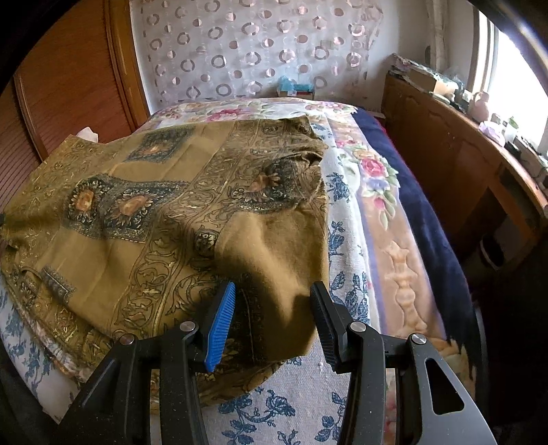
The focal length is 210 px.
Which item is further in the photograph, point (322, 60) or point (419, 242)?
point (322, 60)

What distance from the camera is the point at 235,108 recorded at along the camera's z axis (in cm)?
119.2

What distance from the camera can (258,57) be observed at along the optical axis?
4.637 ft

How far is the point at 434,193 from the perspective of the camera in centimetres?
111.7

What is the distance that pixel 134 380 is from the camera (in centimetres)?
4.5

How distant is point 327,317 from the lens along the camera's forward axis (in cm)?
8.5

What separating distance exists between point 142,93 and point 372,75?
7.525 feet

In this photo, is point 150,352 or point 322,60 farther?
point 322,60

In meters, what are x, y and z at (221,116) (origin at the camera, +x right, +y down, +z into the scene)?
(-0.325, -0.712, 1.130)

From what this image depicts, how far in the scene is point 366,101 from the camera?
1.670 meters

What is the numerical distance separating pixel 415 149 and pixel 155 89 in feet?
8.066

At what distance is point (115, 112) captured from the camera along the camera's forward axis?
0.812 metres

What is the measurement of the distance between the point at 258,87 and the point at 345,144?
1319 millimetres

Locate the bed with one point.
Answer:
(346, 274)

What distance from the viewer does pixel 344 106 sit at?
4.025 feet

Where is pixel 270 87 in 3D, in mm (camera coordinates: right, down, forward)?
(-51, -1361, 1662)

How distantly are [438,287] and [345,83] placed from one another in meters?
1.916

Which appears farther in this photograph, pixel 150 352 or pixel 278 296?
pixel 278 296
